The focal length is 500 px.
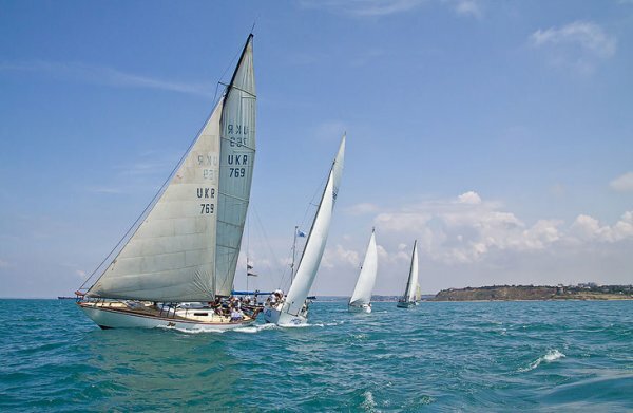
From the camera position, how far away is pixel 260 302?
257ft

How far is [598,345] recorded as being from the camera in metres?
30.7

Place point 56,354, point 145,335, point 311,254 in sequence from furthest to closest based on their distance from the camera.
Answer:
point 311,254, point 145,335, point 56,354

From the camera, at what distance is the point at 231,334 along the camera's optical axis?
3625 cm

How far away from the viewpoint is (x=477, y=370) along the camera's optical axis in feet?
74.8

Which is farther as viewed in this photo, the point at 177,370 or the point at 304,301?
the point at 304,301

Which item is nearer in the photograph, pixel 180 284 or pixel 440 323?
pixel 180 284

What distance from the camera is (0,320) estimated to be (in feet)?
166

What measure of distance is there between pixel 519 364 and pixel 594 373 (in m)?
3.79

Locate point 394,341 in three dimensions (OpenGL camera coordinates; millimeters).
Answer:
(5554, -9673, -35812)

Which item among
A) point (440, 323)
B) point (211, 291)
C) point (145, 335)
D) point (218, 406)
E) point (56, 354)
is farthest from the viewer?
point (440, 323)

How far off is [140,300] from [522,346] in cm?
2515

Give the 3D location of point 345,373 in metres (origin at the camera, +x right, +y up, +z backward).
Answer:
(1.30, -7.45, -22.36)

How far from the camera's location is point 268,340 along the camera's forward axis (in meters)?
34.4

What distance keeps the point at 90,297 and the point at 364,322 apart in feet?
110

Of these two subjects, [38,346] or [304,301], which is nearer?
[38,346]

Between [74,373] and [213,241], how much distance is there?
57.2ft

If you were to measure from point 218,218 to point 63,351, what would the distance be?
14739 millimetres

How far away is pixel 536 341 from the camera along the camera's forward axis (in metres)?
33.9

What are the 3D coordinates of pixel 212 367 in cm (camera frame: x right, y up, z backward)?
(-473, -730, -2277)

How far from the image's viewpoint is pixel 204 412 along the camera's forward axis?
598 inches

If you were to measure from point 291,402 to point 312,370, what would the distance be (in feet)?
21.8

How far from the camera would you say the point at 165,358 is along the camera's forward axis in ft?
78.6
